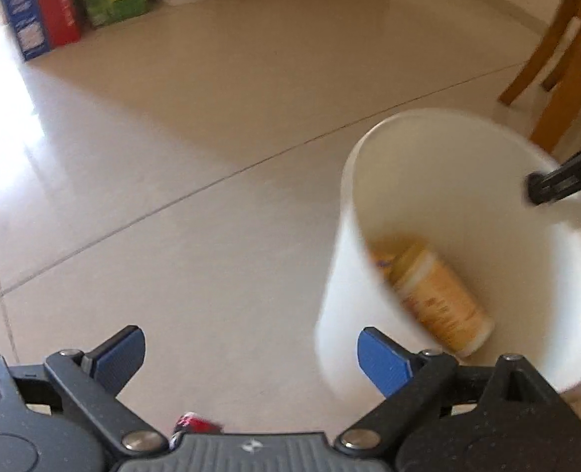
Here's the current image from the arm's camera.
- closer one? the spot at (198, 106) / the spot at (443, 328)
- the spot at (443, 328)
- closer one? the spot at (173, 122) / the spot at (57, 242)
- the spot at (57, 242)
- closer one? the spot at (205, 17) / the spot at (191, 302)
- the spot at (191, 302)
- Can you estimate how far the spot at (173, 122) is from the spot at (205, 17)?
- 21.5 in
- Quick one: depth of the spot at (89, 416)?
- 2.5 in
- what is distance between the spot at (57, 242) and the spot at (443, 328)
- 20.9 in
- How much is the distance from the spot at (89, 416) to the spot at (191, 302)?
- 15.7 in
